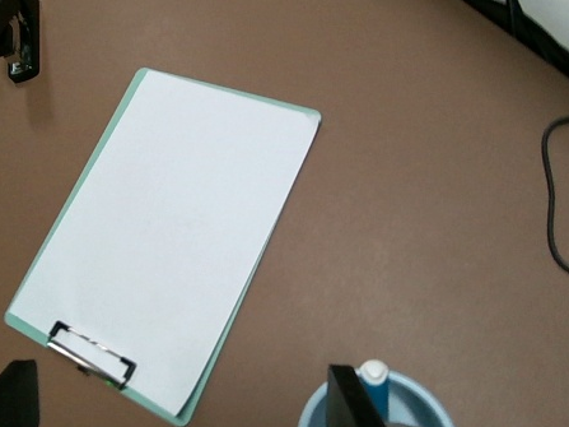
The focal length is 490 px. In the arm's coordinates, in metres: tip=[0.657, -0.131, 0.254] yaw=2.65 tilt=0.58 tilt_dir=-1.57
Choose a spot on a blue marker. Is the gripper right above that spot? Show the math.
Blue marker: at (373, 372)
Spot straight below the gripper: (300, 386)
Gap right in the image ≈ 0.058 m
Gap up in the image ≈ 0.004 m
Image right, in the arm's axes = (cos(yaw), sin(yaw)) = (cos(2.65), sin(2.65)) = (-0.882, 0.472)
Image up, in the arm's axes = (-sin(yaw), cos(yaw)) = (-0.472, -0.882)
Move = gap right × image right + gap up × image up = 0.058 × (-0.882, 0.472) + 0.004 × (-0.472, -0.882) = (-0.053, 0.024) m
Goal = tip + move = (0.657, -0.131) + (-0.053, 0.024) = (0.604, -0.107) m
Length of the move = √((-0.053)² + 0.024²) = 0.058 m
Lined up (within 0.02 m)? 0.058 ≥ 0.02, so no
